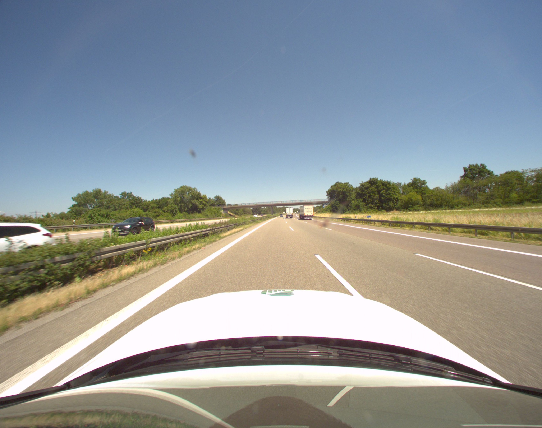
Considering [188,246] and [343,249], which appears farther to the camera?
[188,246]

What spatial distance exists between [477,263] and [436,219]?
52.2 ft

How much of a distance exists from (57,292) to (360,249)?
904 cm

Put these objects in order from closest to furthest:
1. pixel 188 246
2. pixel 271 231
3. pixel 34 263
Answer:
pixel 34 263 < pixel 188 246 < pixel 271 231

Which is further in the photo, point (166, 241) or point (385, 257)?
point (166, 241)

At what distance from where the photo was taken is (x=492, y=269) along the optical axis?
17.6 feet

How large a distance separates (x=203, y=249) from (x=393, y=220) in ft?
67.6

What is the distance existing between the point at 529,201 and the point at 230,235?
115 m

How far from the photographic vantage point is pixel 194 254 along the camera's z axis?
7.91m

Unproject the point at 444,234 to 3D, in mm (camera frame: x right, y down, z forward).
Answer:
(11990, 1493, 14339)

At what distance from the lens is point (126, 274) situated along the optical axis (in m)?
5.32

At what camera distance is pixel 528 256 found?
22.7 ft

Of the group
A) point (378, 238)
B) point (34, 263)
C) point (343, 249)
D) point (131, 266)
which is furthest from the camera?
point (378, 238)

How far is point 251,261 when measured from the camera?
6550 millimetres

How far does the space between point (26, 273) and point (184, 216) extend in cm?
5647

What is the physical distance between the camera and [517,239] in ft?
36.0

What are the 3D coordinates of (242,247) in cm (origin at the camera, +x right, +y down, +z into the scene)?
(-148, 159, 929)

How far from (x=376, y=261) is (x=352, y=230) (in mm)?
11928

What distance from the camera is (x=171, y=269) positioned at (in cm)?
576

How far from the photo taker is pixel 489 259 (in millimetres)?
6441

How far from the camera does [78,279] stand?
4946 mm

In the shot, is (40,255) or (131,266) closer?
(40,255)

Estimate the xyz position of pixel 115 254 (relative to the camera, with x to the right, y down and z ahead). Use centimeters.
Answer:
(-474, 122, 604)
